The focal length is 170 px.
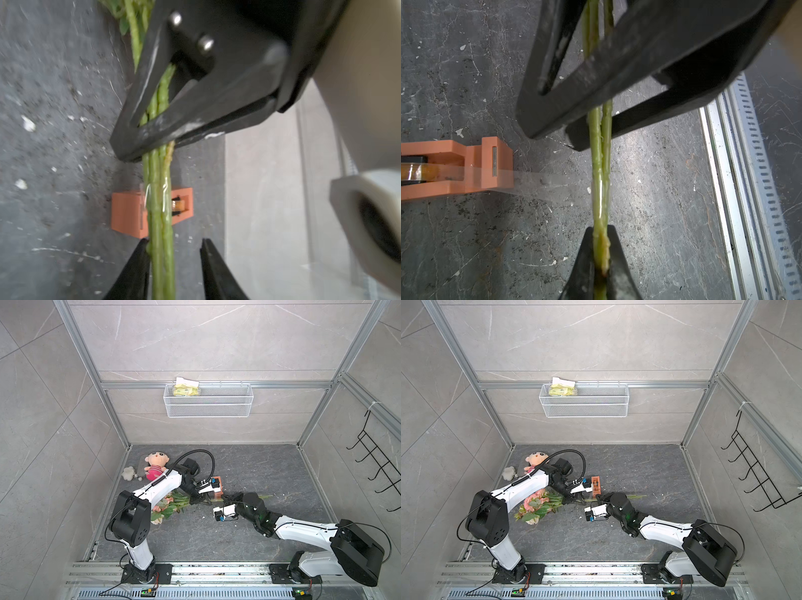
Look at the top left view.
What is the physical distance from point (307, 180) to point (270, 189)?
0.319 ft

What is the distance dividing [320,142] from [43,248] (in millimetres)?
612

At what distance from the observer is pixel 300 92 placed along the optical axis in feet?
0.32

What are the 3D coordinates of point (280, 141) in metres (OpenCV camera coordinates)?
(0.241, -0.026, 0.556)

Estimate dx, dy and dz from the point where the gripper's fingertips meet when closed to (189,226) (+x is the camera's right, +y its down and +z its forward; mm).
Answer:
(-14, 103, 268)

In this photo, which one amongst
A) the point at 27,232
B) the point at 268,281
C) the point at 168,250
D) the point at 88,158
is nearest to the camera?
the point at 168,250

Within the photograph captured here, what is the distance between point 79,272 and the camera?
0.17 meters

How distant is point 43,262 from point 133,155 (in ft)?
0.52

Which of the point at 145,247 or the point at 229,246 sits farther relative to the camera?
the point at 229,246

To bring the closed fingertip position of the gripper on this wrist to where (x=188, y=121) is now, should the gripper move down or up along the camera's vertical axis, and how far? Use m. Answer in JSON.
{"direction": "up", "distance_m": 0.062}

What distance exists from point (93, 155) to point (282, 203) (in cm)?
51.3

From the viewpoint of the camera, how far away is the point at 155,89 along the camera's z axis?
8.4cm

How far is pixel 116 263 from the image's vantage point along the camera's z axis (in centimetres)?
20.4

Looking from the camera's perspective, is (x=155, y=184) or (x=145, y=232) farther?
(x=145, y=232)

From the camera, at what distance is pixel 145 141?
74 mm

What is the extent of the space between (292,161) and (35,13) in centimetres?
59.6

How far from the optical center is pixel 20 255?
0.12 metres

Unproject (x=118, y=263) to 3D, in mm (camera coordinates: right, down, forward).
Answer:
(-108, 139, 207)

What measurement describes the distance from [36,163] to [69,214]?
2.30 inches

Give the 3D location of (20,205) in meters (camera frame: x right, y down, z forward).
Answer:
(-0.156, 0.045, 0.127)

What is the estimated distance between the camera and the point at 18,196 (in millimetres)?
126

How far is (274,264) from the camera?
1.650 ft

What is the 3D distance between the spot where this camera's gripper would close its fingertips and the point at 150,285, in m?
0.12

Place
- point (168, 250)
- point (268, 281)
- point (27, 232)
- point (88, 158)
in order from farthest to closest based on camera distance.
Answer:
point (268, 281), point (88, 158), point (27, 232), point (168, 250)

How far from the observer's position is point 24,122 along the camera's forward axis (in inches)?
5.15

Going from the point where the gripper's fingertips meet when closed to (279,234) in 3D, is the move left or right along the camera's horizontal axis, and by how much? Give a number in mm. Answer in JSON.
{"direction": "right", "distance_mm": 233}

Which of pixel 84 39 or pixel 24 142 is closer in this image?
pixel 24 142
